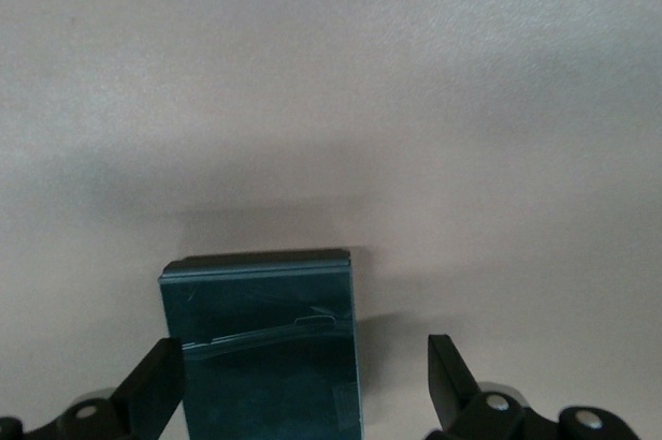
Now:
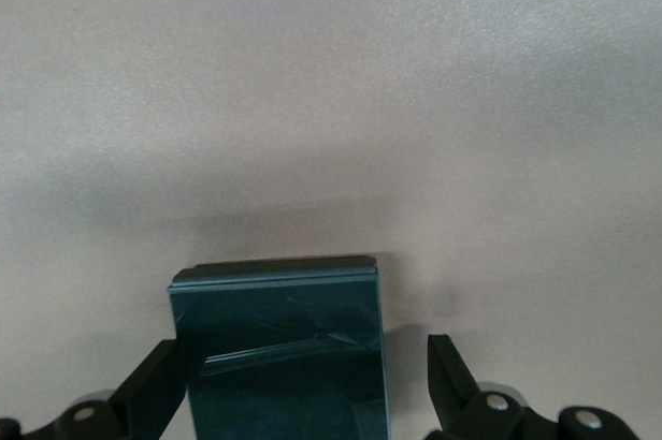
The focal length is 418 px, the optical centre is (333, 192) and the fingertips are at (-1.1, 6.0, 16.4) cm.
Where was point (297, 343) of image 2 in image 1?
[279, 328]
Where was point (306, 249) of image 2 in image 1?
[287, 243]
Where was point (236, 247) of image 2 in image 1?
[222, 240]
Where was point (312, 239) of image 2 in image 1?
[292, 234]
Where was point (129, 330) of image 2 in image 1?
[122, 316]
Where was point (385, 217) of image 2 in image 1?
[360, 213]
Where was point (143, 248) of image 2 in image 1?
[135, 241]
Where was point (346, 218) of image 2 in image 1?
[323, 214]
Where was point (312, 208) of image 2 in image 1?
[292, 205]
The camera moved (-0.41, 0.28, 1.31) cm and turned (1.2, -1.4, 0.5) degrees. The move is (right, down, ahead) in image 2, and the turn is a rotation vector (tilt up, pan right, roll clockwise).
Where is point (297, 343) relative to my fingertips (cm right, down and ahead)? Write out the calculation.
In image 1: (279, 328)
Lens distortion: small
Without the rotation = (279, 328) rotated by (-1.2, 1.4, -0.5) degrees = (290, 338)
Shift in x = 290 − 297 = -7 px, too small to triangulate
Depth by eye ≈ 13.4 cm
Right of the camera = (x − centre x) × depth ÷ focal length = (297 − 333) × 13.4 ÷ 418 = -1.2 cm
Down from the camera = (y − centre y) × depth ÷ focal length = (343 − 192) × 13.4 ÷ 418 = 4.8 cm
Offset = (right, down, depth) − fingertips = (-1.2, 4.8, 13.4) − (-1.1, 6.0, 16.4) = (-0.1, -1.2, -3.0) cm
Would closing now pinch that exact spot? maybe
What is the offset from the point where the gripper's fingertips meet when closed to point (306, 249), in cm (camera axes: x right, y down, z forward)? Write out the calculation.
In image 1: (287, 243)
Lens distortion: small
Without the rotation = (287, 243) rotated by (-1.2, 1.4, -0.5) degrees = (298, 252)
Shift in x = 298 − 306 = -8 px, too small to triangulate
Depth by eye ≈ 14.8 cm
Right of the camera = (x − centre x) × depth ÷ focal length = (306 − 333) × 14.8 ÷ 418 = -1.0 cm
Down from the camera = (y − centre y) × depth ÷ focal length = (249 − 192) × 14.8 ÷ 418 = 2.0 cm
Offset = (right, down, depth) − fingertips = (-1.0, 2.0, 14.8) − (-1.1, 6.0, 16.4) = (0.1, -4.0, -1.6) cm
Would closing now pinch that exact spot? no
